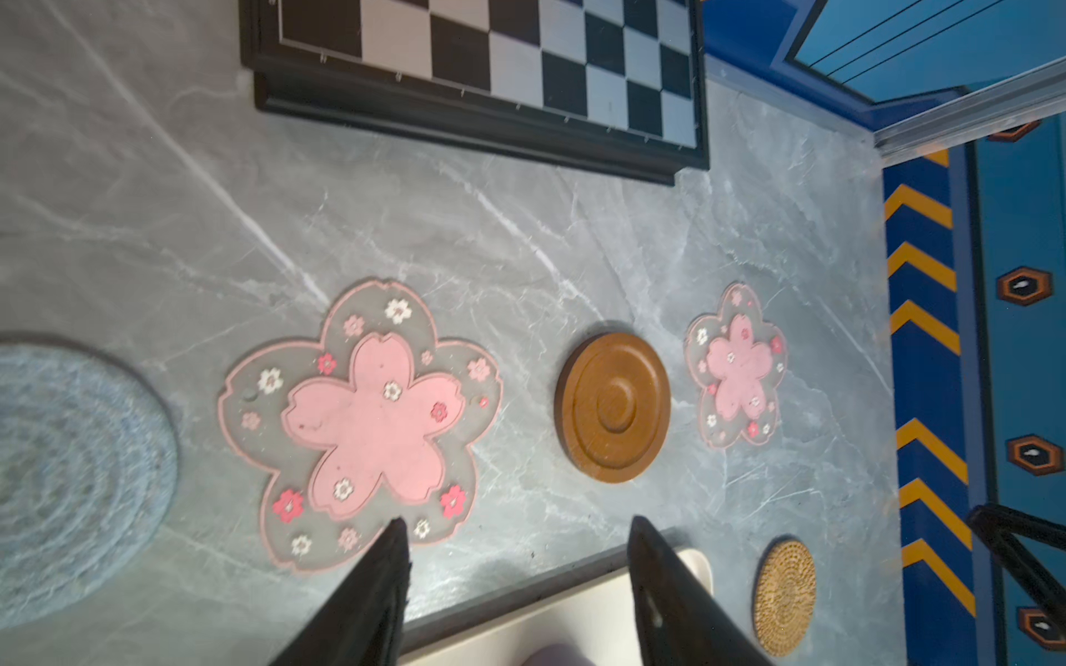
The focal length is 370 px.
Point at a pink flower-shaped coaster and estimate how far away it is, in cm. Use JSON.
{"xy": [357, 412], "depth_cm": 21.8}
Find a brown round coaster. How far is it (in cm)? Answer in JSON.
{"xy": [612, 392], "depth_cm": 29.7}
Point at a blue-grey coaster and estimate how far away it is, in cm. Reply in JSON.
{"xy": [86, 433], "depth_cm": 16.5}
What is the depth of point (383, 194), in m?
0.229
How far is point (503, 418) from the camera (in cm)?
26.0
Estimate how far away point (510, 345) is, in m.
0.265
